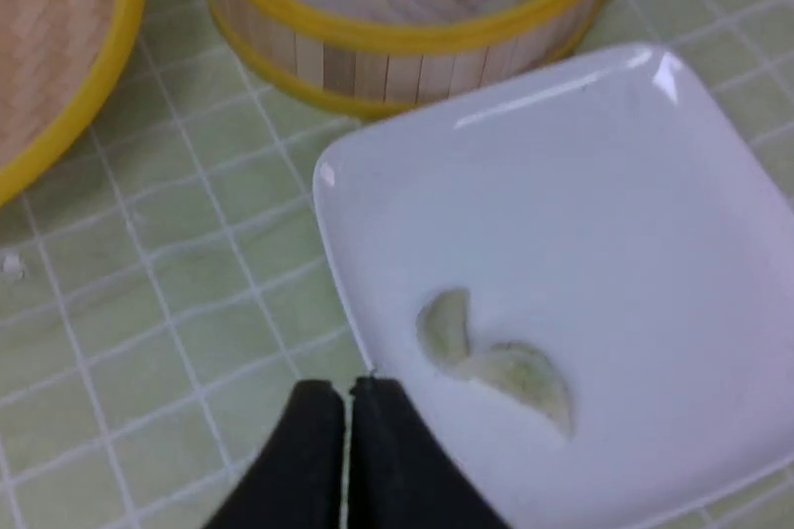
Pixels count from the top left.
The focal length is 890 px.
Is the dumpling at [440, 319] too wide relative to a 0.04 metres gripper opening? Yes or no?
no

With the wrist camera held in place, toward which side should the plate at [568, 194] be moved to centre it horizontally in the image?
left

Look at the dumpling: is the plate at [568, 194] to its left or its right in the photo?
right

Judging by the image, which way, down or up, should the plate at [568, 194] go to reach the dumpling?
down

